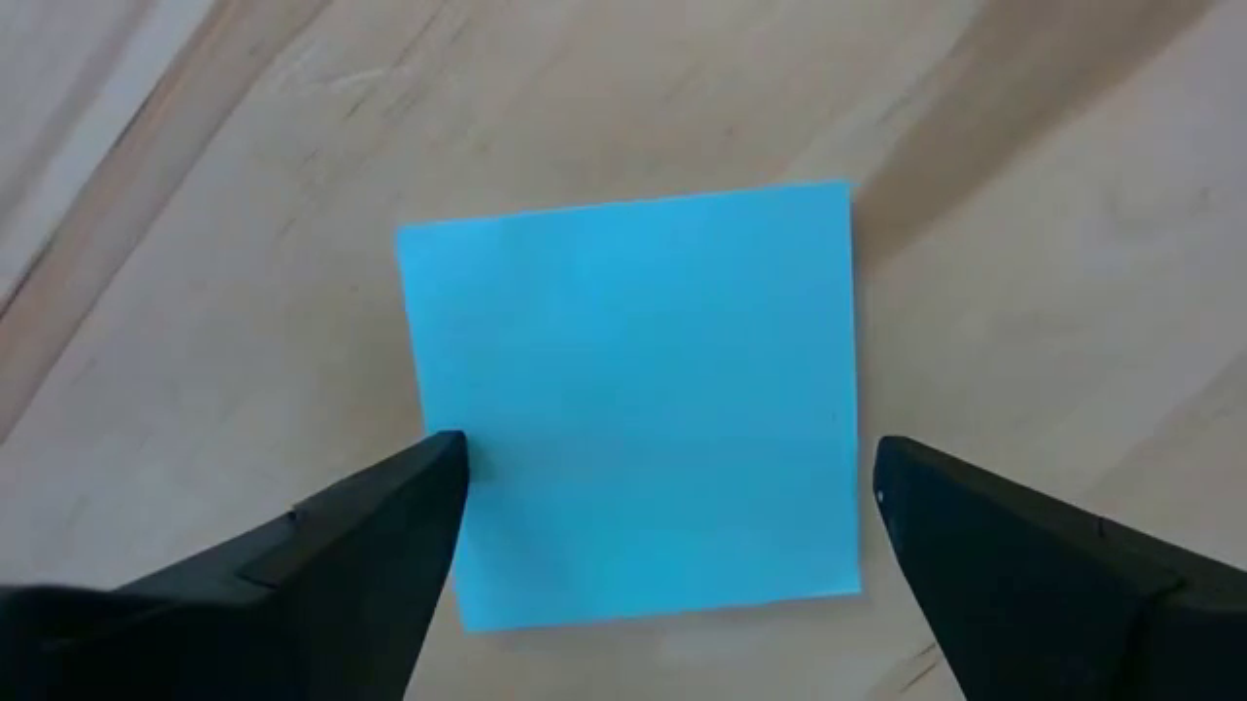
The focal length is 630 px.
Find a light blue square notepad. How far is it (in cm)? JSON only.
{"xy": [634, 328], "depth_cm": 11.0}
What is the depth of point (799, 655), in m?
0.130
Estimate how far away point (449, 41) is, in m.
0.104
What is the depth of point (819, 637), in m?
0.129
